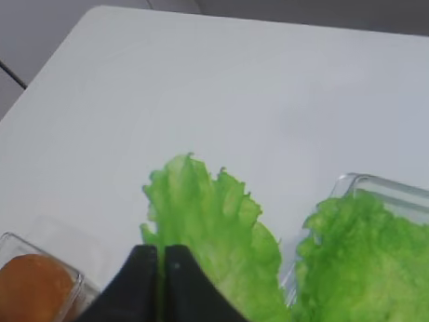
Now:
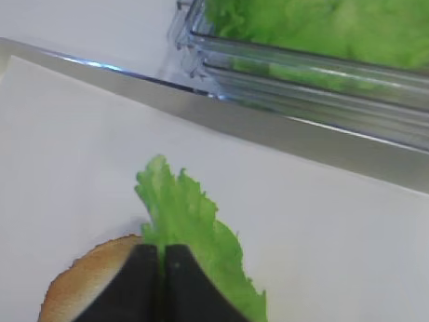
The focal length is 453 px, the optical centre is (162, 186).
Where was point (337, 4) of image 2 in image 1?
[389, 315]
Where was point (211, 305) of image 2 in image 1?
on the gripper
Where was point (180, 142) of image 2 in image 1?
out of view
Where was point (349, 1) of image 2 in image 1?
[399, 314]
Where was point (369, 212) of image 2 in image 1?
out of view
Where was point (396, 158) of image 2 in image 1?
out of view
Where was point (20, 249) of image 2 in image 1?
out of view
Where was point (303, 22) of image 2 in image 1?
out of view
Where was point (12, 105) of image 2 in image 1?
hidden
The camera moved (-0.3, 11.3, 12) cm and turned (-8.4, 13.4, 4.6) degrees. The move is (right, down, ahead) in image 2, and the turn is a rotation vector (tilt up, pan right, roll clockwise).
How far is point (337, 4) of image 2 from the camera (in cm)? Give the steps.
In image 1: (389, 315)
Lens distortion: small
With the camera's turn undone = (389, 315) rotated by (8.4, -13.4, -4.6) degrees = (270, 225)
Disparity in y = 225 - 4 = 221 px
Pixels from centre = 225 - 186 = 39 px
Depth = (focal length · move down - pixels from centre · move ahead) / disparity = (453 · 11.3 - 39 · 12) / 221 = (5118.9 - 468) / 221 = 4650.9 / 221 = 21.0 cm
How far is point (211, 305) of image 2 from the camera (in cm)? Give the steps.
In image 1: it moves with the camera, so can't triangulate
Estimated depth ≈ 8.5 cm
